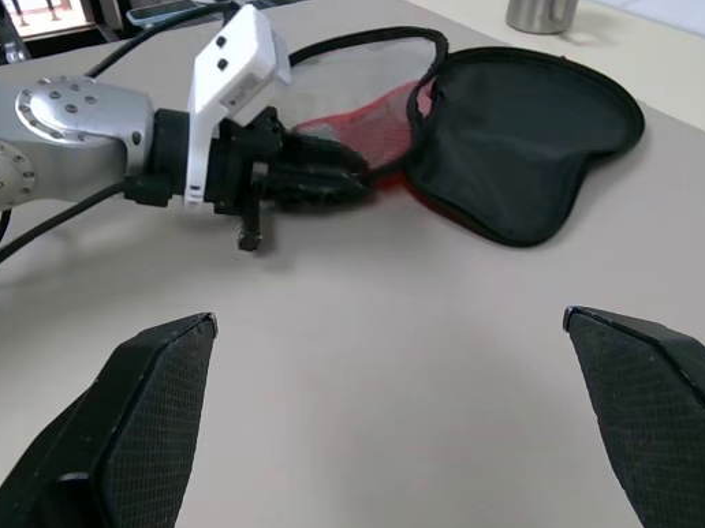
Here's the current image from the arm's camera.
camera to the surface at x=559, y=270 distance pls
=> I'd say 325 millimeters.
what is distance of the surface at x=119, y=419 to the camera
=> Roughly 63 millimeters.
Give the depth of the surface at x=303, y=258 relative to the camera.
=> Depth: 333 millimeters.
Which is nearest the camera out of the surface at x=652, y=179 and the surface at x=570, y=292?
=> The surface at x=570, y=292 is closer.
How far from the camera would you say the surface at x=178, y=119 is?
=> Somewhere near 296 millimeters.
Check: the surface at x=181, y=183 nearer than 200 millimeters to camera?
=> No.
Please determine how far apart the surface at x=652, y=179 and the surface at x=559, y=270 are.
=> The distance is about 136 millimeters.
